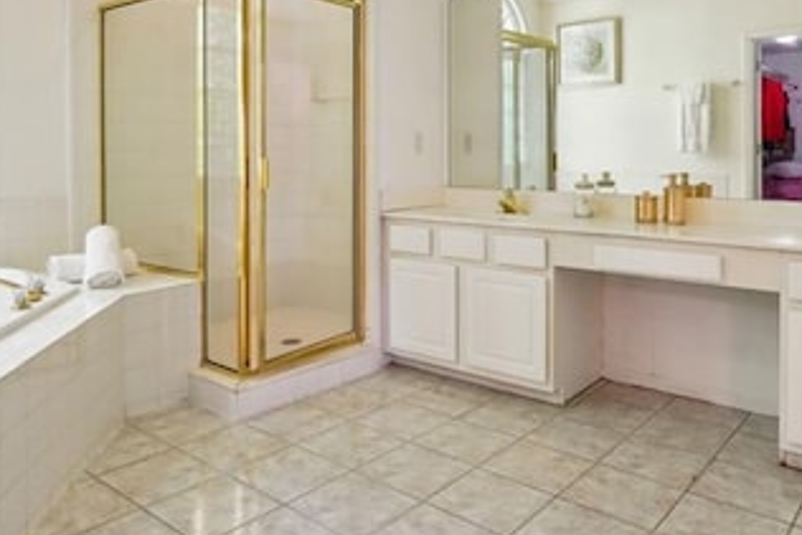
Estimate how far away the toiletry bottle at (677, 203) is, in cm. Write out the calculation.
Edge pixels: (676, 174), (674, 225)
Physical span ≈ 23.5 cm
Apparent span = √((676 - 674)² + (225 - 174)²) = 51 px
Focal length ≈ 670 px
Distance = focal length · physical span / apparent span = 670 · 23.5 / 51 = 308.7 cm
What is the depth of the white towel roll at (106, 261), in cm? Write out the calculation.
Edge pixels: (104, 224), (104, 288)
Physical span ≈ 28.3 cm
Apparent span = 288 - 224 = 64 px
Distance = focal length · physical span / apparent span = 670 · 28.3 / 64 = 296.3 cm
